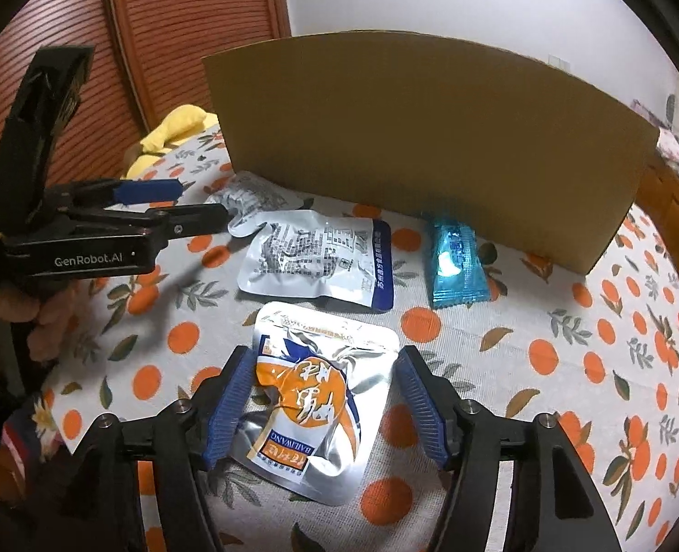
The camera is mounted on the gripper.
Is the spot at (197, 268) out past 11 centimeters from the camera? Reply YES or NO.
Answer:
YES
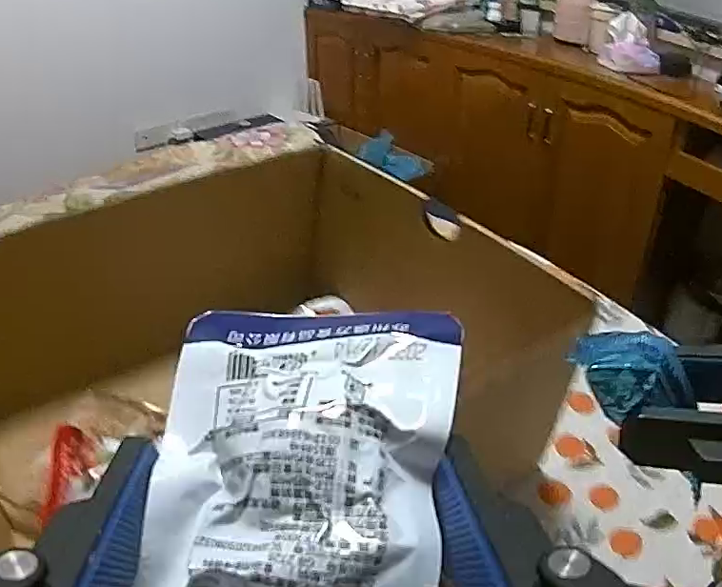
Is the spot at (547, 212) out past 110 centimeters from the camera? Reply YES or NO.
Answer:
YES
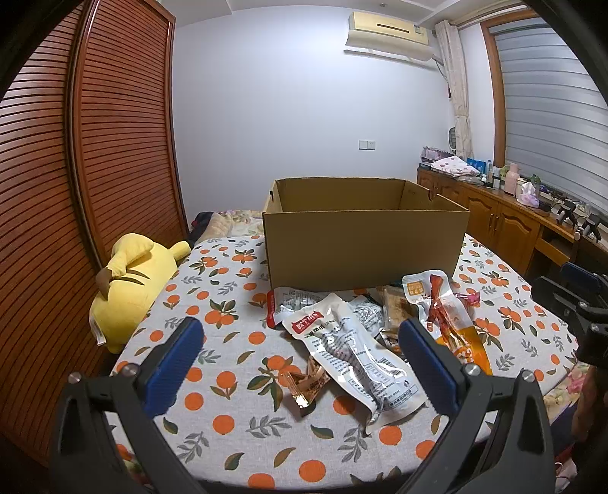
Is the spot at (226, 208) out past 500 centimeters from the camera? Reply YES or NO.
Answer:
NO
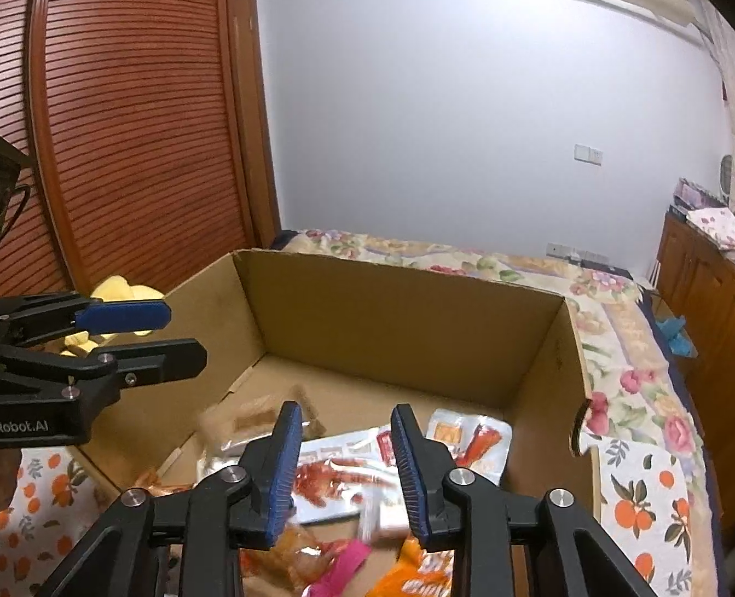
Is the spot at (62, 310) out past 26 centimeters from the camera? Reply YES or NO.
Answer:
NO
